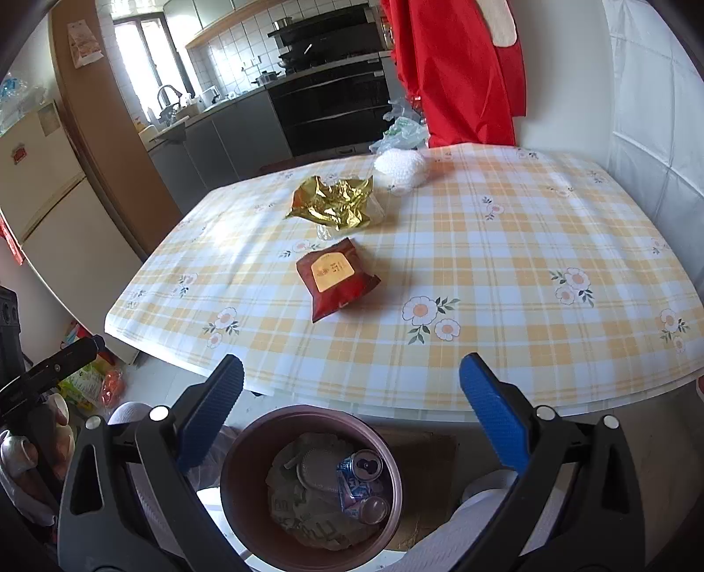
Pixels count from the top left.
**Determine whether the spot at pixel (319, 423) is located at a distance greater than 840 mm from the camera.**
nope

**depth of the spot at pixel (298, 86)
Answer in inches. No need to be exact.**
64 in

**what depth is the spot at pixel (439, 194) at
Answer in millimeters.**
442 mm

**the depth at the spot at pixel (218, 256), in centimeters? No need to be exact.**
49 cm

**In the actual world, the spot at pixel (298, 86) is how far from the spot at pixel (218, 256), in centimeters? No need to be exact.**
184 cm

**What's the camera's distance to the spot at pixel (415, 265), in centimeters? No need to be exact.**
34 cm

